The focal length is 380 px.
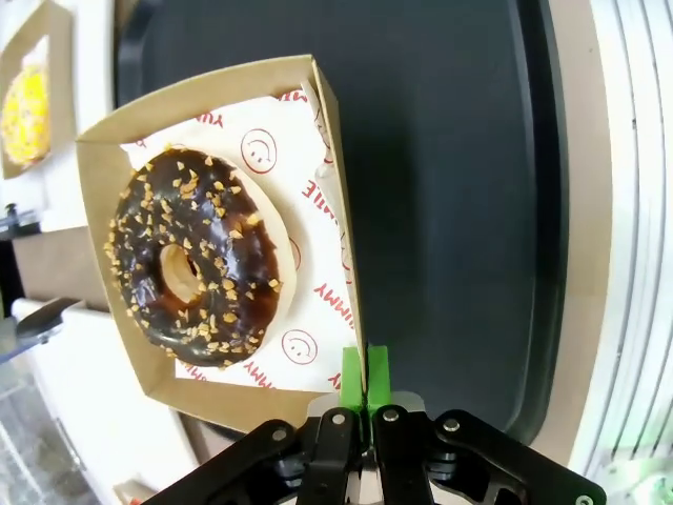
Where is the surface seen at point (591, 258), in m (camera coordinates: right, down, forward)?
(0.129, 0.000, 0.163)

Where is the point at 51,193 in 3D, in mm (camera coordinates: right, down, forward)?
(-270, -62, 287)

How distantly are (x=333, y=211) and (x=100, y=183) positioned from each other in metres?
0.110

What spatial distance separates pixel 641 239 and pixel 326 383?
25.9cm

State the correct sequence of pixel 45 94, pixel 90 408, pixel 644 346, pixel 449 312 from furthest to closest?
1. pixel 90 408
2. pixel 644 346
3. pixel 45 94
4. pixel 449 312

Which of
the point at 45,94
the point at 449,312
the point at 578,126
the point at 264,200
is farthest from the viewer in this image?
the point at 45,94

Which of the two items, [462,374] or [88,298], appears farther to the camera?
[88,298]

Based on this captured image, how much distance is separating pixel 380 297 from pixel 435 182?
7.0cm

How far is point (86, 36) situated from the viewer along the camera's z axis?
0.233 m

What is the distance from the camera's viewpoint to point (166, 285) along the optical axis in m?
0.144

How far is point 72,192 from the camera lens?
0.267 metres

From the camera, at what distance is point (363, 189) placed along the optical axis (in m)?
0.199

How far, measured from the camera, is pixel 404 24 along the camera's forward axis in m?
0.168

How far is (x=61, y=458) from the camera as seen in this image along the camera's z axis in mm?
405

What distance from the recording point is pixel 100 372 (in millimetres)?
325

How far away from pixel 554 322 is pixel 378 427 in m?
0.132

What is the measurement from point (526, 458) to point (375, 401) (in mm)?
48

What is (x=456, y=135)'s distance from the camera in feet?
0.576

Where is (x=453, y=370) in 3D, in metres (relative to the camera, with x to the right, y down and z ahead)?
(0.068, 0.065, 0.207)

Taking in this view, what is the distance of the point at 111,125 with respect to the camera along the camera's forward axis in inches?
5.27

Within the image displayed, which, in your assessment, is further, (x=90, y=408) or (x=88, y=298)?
(x=90, y=408)

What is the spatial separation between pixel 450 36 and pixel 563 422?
0.749 ft

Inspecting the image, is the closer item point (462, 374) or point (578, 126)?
point (578, 126)
